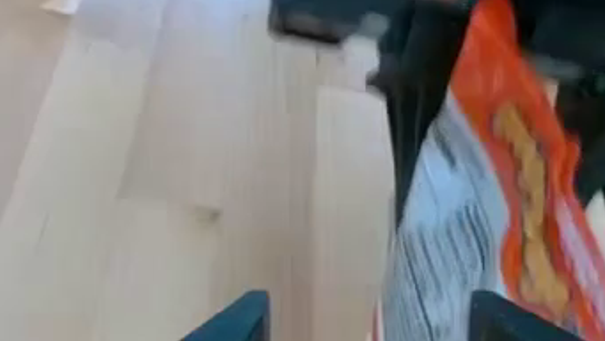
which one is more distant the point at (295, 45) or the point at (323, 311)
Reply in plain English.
Measured from the camera, the farther of the point at (295, 45) and the point at (323, 311) is the point at (295, 45).

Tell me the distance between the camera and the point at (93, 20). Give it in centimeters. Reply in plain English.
Measured from the camera, the point at (93, 20) is 33.3 cm away.

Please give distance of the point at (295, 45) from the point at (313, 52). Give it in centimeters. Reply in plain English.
The point at (313, 52) lies at a distance from the point at (295, 45) of about 1.2 cm.

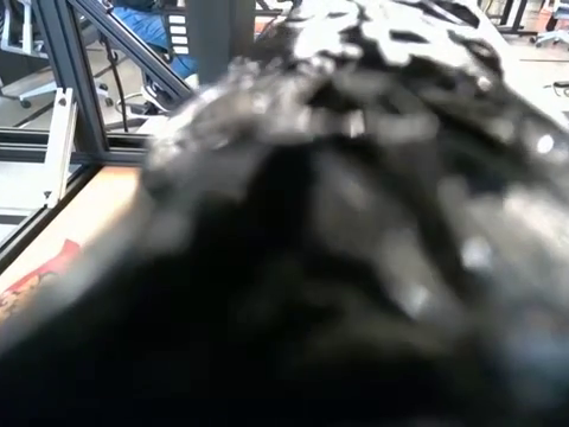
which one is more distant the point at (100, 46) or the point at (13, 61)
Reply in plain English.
Measured from the camera, the farther of the point at (100, 46) and the point at (13, 61) is the point at (13, 61).

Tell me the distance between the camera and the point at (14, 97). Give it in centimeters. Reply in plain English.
Measured from the camera, the point at (14, 97) is 290.6 cm away.

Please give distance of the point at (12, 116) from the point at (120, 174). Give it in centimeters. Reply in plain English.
The point at (120, 174) lies at a distance from the point at (12, 116) of about 273.9 cm.

